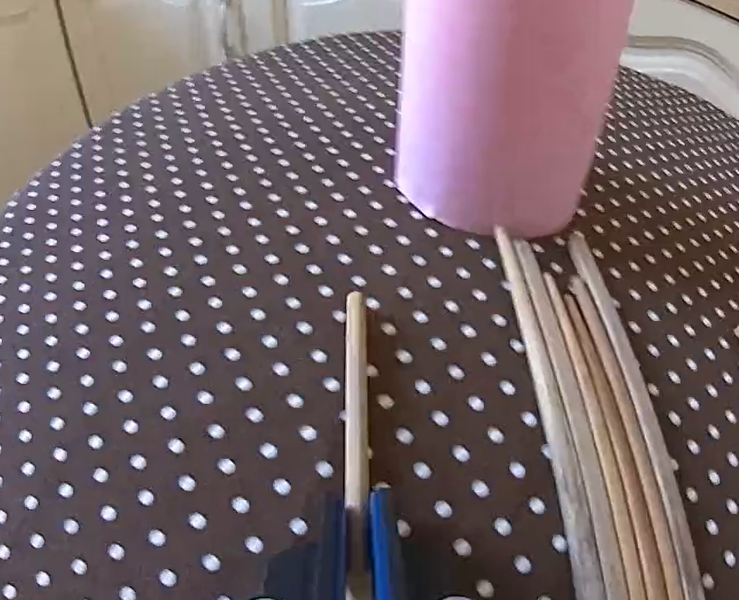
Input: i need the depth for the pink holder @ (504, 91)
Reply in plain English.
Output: Measured from the camera, the pink holder @ (504, 91) is 160 mm away.
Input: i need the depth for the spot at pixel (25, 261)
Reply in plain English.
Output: Measured from the camera, the spot at pixel (25, 261) is 189 mm away.
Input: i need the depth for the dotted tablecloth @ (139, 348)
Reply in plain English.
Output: Measured from the camera, the dotted tablecloth @ (139, 348) is 161 mm away.
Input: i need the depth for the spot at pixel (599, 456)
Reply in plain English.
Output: Measured from the camera, the spot at pixel (599, 456) is 139 mm away.
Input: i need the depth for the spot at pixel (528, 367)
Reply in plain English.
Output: Measured from the camera, the spot at pixel (528, 367) is 161 mm away.
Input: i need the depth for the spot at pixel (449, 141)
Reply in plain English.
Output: Measured from the camera, the spot at pixel (449, 141) is 182 mm away.
